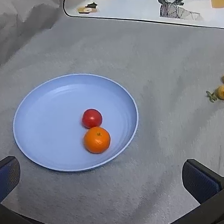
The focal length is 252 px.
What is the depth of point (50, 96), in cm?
44.9
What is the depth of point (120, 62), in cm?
51.9
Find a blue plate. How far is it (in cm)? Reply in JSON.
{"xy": [44, 118], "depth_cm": 41.7}
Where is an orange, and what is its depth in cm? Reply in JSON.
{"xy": [96, 140], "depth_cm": 35.4}
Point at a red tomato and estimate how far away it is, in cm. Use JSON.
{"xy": [91, 118], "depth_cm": 39.0}
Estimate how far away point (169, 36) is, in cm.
57.9
